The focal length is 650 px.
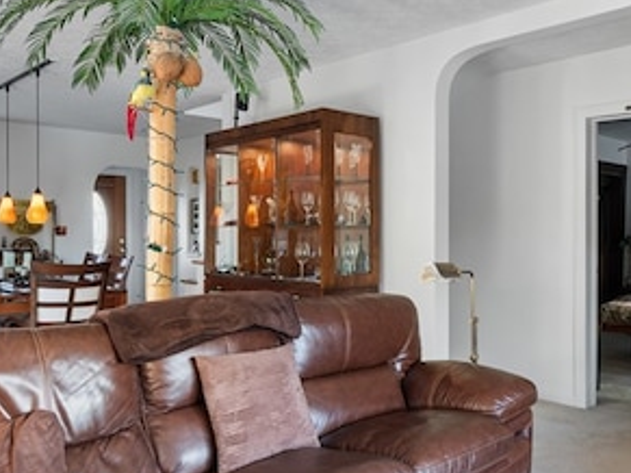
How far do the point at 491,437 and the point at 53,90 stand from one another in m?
5.11

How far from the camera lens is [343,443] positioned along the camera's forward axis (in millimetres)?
2465

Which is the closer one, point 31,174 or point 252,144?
point 252,144

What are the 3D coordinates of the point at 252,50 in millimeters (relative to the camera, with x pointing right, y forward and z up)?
(-275, 3058, 858)

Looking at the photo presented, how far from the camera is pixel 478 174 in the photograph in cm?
521

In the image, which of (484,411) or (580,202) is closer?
(484,411)

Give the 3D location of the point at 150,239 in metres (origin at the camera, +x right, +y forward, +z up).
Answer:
(-0.71, 3.00, -0.01)

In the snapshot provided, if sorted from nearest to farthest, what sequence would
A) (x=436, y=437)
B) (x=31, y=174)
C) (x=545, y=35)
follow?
(x=436, y=437)
(x=545, y=35)
(x=31, y=174)

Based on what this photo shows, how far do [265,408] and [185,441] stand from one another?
29 cm

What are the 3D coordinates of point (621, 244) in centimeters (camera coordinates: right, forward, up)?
(377, 758, -9)

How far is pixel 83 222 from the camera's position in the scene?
831 centimetres

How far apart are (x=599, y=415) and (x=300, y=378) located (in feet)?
8.90

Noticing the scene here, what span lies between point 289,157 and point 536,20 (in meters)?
1.88

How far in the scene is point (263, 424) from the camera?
233 cm

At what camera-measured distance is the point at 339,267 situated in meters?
4.29

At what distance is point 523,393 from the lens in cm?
274

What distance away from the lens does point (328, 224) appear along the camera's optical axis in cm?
425

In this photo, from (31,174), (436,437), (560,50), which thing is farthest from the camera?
(31,174)

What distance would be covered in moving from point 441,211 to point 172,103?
191 cm

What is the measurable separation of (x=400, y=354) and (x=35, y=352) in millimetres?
1606

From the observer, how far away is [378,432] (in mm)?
2478

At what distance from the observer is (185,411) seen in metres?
2.32

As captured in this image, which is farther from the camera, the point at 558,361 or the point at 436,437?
the point at 558,361
